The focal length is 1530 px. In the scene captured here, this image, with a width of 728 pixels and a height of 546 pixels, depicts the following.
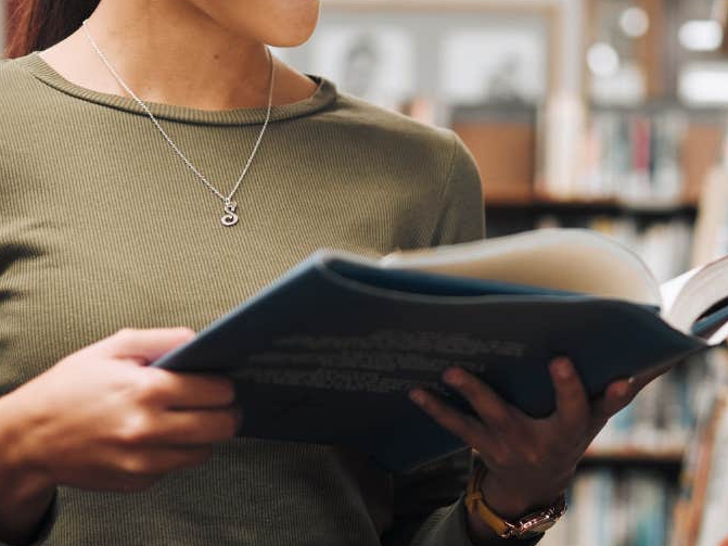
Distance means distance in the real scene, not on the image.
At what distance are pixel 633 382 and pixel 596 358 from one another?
3.0 inches

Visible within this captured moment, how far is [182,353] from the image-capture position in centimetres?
79

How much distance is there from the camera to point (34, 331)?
1.09m

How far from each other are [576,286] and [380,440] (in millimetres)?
329

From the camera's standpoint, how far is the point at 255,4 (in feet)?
3.78

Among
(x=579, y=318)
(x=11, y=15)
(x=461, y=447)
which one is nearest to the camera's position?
(x=579, y=318)

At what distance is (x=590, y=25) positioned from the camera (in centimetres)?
702

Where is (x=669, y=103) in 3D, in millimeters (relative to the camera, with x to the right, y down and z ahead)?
(896, -495, 4441)

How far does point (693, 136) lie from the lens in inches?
174

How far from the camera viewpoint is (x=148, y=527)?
1.10 metres

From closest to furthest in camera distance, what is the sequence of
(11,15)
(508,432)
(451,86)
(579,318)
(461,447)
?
(579,318), (508,432), (461,447), (11,15), (451,86)

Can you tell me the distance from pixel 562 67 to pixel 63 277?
5350 mm

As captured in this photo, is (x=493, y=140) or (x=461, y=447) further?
(x=493, y=140)

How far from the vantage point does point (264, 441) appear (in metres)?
1.12

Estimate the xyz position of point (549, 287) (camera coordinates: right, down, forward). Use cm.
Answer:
(9, 1, 77)

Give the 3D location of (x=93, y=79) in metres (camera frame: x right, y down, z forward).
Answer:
(-0.21, -0.15, 1.20)

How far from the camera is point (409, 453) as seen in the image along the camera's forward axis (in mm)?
1110

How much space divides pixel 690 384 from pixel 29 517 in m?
3.57

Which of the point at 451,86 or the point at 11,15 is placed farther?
the point at 451,86

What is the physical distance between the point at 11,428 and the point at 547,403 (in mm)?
322

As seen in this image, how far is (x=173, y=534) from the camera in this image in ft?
3.61

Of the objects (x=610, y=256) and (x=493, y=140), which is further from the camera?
(x=493, y=140)

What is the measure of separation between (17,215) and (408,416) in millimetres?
326
